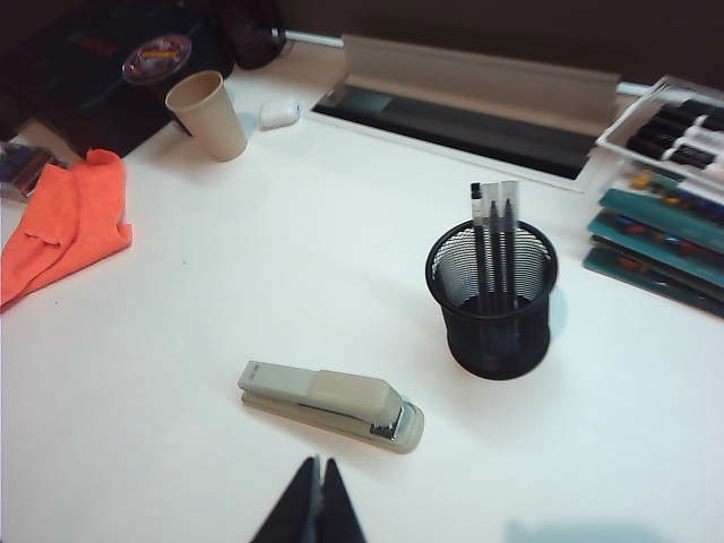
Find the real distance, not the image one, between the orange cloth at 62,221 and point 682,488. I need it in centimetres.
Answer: About 72.1 centimetres.
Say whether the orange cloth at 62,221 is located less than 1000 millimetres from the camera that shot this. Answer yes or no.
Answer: Yes.
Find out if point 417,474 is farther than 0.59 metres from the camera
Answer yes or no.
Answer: No.
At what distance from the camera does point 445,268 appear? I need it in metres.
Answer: About 0.388 metres.
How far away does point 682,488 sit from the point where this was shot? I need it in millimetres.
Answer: About 335 millimetres.
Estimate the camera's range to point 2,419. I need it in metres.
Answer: About 0.528 metres.
